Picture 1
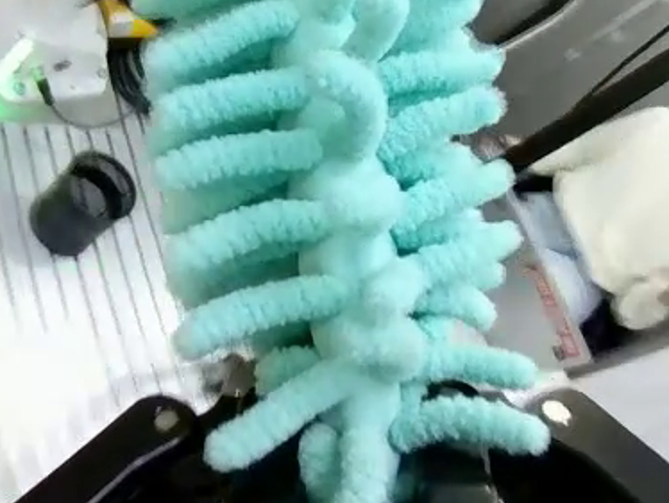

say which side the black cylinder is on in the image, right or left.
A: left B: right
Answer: A
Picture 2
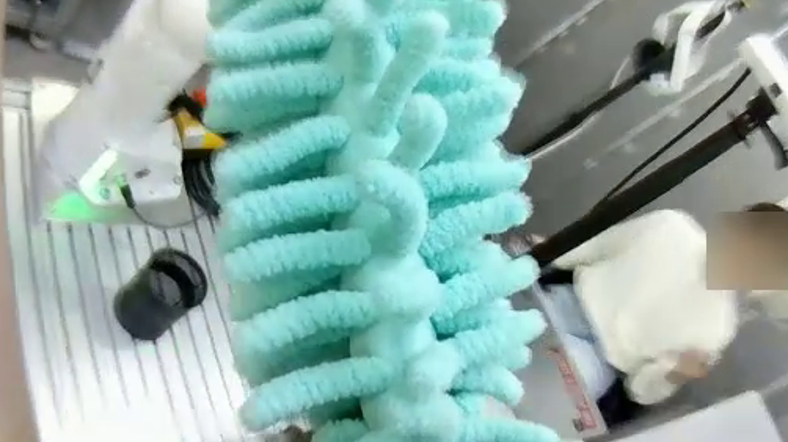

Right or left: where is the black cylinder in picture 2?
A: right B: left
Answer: B
